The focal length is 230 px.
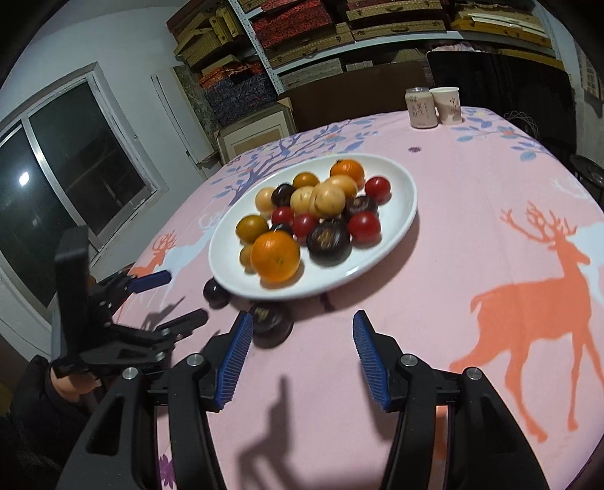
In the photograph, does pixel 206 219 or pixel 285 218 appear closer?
pixel 285 218

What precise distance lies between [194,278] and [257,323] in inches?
6.77

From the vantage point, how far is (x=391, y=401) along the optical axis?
62mm

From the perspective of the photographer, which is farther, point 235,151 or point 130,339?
point 235,151

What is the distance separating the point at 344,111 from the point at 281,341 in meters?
1.358

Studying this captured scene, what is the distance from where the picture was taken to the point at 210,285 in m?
0.241

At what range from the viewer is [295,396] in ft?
0.488

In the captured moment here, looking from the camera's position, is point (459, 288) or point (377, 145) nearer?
point (459, 288)

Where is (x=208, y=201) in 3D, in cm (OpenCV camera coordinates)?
(-22.5, -13.1, 50.4)

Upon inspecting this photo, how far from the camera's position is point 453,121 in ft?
1.212

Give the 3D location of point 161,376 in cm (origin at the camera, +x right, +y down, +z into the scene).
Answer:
(-5.6, 4.7, 7.0)

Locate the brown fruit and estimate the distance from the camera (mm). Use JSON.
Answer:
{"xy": [268, 317], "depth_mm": 186}

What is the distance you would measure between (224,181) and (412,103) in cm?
50.4

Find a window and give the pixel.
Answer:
(56, 166)

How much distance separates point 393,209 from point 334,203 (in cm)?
7.1

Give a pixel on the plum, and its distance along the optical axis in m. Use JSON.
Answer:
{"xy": [216, 292], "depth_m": 0.237}

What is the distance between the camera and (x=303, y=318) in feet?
0.648

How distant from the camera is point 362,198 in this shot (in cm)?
23.7

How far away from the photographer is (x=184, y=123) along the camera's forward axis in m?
1.310

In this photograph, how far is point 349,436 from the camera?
0.374 ft
